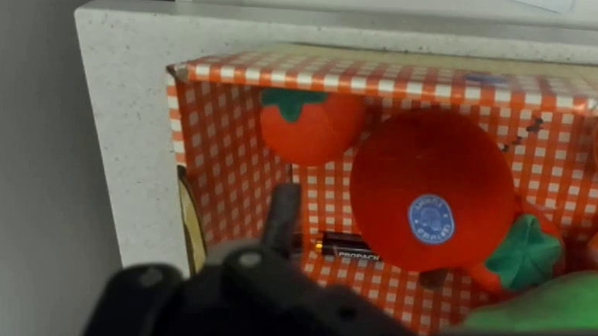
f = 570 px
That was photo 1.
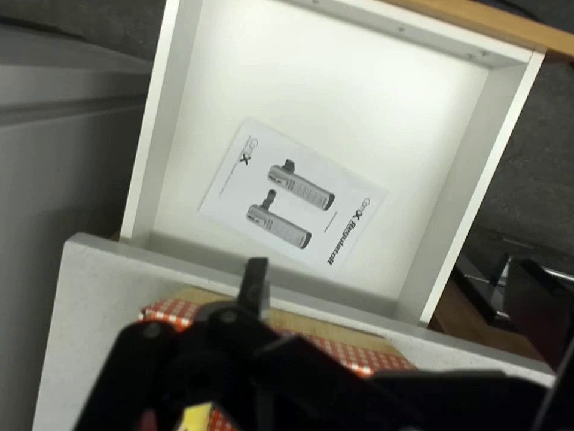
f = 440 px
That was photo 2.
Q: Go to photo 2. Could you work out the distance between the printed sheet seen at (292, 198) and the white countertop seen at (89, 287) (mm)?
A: 272 mm
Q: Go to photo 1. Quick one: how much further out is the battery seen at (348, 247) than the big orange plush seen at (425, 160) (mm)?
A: 100 mm
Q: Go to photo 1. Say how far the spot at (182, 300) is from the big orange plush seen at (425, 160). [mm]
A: 170 mm
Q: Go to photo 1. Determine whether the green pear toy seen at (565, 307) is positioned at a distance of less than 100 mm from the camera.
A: no
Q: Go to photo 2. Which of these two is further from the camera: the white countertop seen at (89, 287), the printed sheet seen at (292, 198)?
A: the printed sheet
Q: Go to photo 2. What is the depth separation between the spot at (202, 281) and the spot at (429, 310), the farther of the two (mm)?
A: 78 mm
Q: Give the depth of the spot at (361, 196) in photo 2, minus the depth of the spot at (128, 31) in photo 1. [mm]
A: 259 mm
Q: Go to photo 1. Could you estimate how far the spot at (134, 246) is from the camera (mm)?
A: 432 mm
